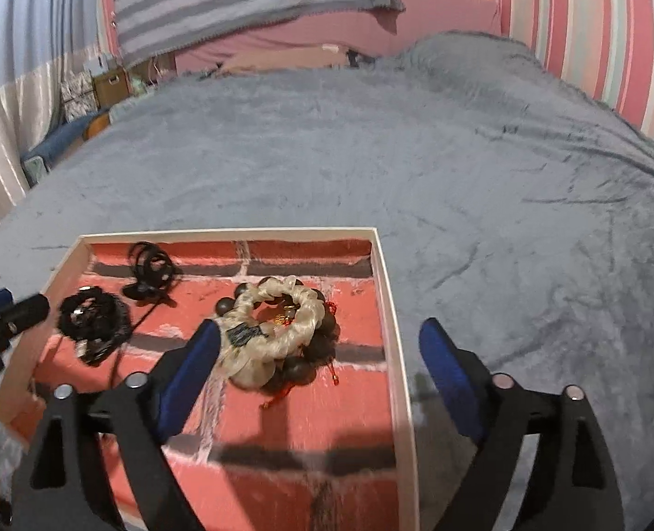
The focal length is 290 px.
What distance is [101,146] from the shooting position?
56.2 centimetres

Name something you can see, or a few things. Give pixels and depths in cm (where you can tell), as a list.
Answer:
- black scrunchie [92, 323]: 17.8 cm
- satiny cream scrunchie [271, 323]

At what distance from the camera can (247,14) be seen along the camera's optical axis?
1058 millimetres

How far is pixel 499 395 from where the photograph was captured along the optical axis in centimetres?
6.6

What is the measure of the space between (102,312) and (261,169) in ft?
0.939

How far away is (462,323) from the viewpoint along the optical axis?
0.211m

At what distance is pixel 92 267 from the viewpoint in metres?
0.252

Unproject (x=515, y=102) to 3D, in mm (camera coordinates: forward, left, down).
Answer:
(466, -433, -357)

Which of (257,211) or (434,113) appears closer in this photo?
(257,211)

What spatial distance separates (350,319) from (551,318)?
0.602ft

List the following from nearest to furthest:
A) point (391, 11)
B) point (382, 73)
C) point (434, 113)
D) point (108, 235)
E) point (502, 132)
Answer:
point (108, 235) → point (502, 132) → point (434, 113) → point (382, 73) → point (391, 11)

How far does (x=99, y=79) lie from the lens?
1.139 m

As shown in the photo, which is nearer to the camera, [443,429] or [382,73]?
[443,429]

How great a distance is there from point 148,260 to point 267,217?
0.140m

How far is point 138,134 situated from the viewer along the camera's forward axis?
57.6cm

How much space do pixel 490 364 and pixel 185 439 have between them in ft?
0.722

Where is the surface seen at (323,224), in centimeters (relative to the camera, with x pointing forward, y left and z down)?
(29.8, 0.3, -4.3)

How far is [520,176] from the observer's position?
1.159 ft
